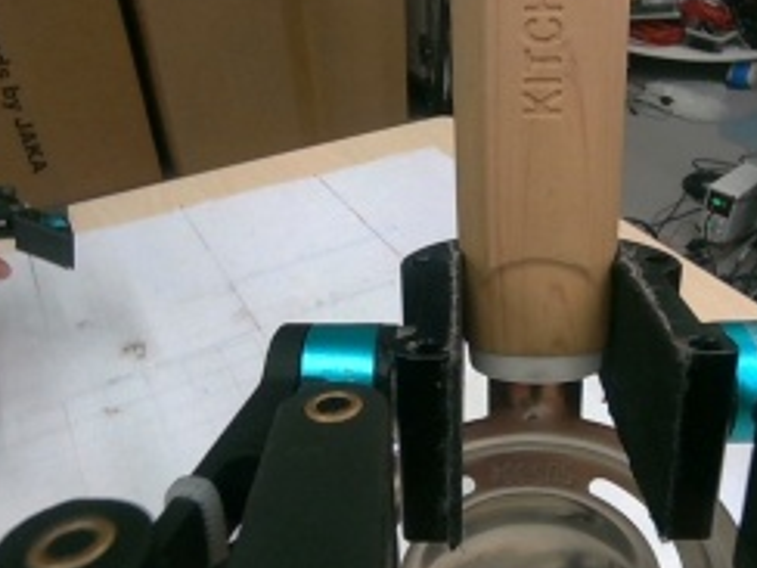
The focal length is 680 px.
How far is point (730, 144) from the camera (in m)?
2.263
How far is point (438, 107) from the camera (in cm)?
225.1
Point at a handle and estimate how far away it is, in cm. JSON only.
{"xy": [538, 88], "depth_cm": 9.1}
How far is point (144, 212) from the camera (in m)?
0.629
